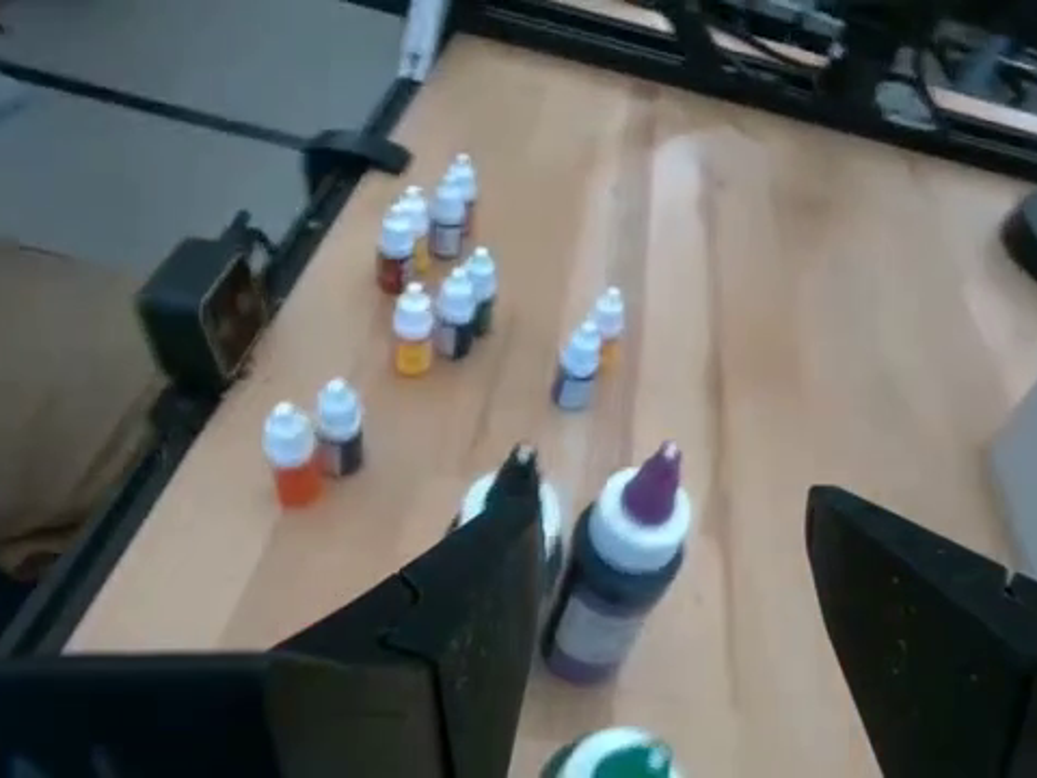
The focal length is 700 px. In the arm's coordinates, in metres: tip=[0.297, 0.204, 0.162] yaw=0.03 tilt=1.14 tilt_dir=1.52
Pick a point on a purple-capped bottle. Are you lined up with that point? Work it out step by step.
Purple-capped bottle: pixel (627, 552)
Spot straight below the gripper: below the picture
Gap right in the picture ≈ 0.007 m
Gap up in the picture ≈ 0.042 m
Picture right, in the arm's axes = (cos(yaw), sin(yaw)) = (cos(0.03), sin(0.03)) = (1.000, 0.030)
Picture up, in the arm's axes = (-sin(yaw), cos(yaw)) = (-0.030, 1.000)
Move = gap right · picture right + gap up · picture up = 0.007 · (1.000, 0.030) + 0.042 · (-0.030, 1.000) = (0.006, 0.042) m
Target = tip + move = (0.297, 0.204) + (0.006, 0.042) = (0.303, 0.246) m
Distance to move = √(0.006² + 0.042²) = 0.042 m
Lined up (within 0.02 m)? 0.042 ≥ 0.02, so no
